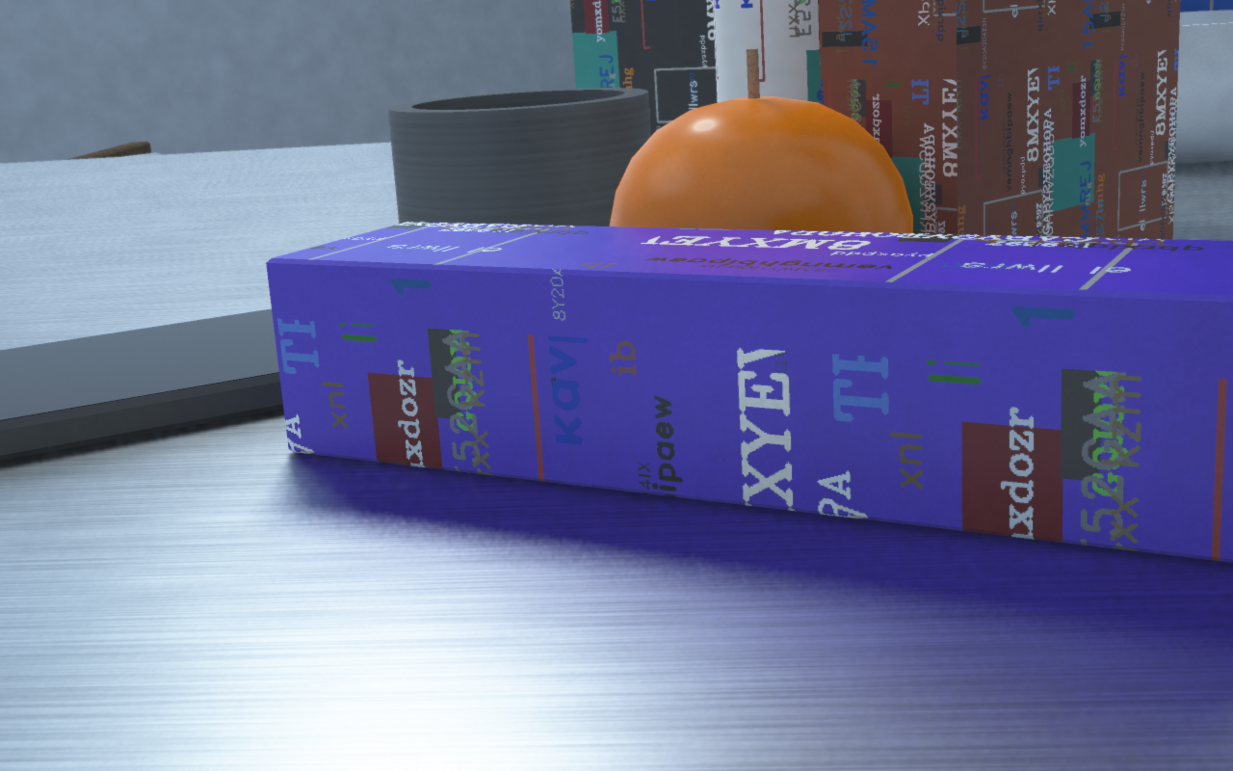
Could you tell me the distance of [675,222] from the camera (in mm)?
302

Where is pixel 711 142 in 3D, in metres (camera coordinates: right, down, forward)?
(0.019, -0.049, 0.304)

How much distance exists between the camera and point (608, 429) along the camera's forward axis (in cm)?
26.1

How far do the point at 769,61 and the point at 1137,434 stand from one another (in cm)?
21.3

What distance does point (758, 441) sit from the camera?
9.74 inches

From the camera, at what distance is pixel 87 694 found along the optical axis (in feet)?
0.65

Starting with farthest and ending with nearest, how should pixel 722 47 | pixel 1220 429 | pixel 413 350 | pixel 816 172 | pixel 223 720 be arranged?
1. pixel 722 47
2. pixel 816 172
3. pixel 413 350
4. pixel 1220 429
5. pixel 223 720

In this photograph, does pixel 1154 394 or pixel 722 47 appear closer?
pixel 1154 394

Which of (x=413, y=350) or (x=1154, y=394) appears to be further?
(x=413, y=350)

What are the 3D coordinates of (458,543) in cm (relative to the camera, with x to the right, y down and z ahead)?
(-2.5, 2.5, 24.3)

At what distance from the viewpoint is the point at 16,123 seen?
3279 mm

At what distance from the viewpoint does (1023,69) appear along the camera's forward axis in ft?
1.10

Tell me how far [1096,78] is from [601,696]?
0.758 ft

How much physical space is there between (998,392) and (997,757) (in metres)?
0.07

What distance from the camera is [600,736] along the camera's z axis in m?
0.18

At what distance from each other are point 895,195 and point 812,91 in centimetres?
9.9

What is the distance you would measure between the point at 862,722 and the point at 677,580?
51mm

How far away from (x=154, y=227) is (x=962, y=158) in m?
0.40

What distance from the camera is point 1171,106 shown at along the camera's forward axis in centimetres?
38.0

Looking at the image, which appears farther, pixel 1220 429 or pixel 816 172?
pixel 816 172

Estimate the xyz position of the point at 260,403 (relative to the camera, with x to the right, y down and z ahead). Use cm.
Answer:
(-7.7, 0.4, 32.7)

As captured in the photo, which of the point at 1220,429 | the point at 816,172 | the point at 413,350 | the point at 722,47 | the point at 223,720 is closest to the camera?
the point at 223,720

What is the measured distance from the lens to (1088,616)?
0.20 m
